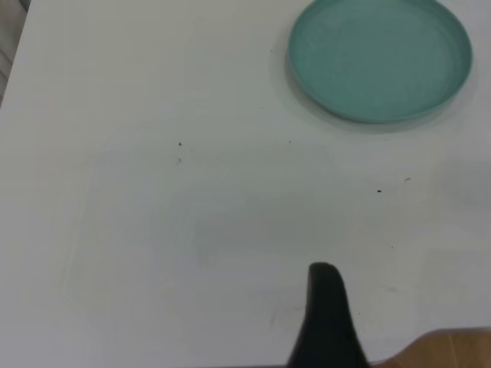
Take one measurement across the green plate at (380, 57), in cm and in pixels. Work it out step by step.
Actual span ≈ 20.1 cm
Edges: (288, 62), (471, 62)
Span in the image = 471 - 288 = 183 px
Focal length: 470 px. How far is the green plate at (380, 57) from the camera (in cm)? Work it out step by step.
Depth = focal length * actual span / span in the image = 470 * 20.1 / 183 = 51.6 cm
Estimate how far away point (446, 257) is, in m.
0.439
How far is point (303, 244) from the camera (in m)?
0.453
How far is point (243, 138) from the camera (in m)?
0.513
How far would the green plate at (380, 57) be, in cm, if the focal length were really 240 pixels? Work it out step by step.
Depth = focal length * actual span / span in the image = 240 * 20.1 / 183 = 26.4 cm
